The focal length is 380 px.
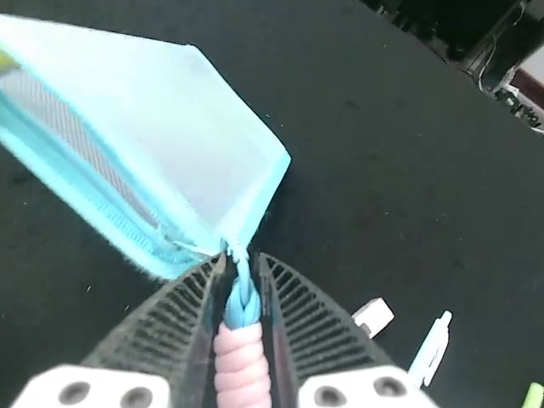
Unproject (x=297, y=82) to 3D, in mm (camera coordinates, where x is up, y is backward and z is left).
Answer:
(112, -370, -29)

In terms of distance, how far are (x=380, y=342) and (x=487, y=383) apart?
3.54 inches

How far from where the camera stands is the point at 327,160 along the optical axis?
341mm

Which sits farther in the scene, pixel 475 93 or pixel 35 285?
pixel 475 93

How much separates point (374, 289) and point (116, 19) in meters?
0.325

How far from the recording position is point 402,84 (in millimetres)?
399

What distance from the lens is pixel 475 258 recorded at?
0.334 metres

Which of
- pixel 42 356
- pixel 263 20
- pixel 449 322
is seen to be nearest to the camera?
pixel 42 356

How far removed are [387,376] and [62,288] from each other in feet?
0.779

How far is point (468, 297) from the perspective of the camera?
1.043ft

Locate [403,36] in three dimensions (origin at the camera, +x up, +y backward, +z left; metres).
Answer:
(0.182, -0.430, -0.151)

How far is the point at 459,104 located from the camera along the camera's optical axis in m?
0.405

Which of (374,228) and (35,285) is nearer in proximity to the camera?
(35,285)

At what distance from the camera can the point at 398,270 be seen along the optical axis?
1.029 feet

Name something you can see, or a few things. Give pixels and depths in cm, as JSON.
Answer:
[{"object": "white cap", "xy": [373, 317], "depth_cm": 27.8}]

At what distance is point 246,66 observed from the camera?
364 mm

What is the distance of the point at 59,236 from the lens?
0.866 ft
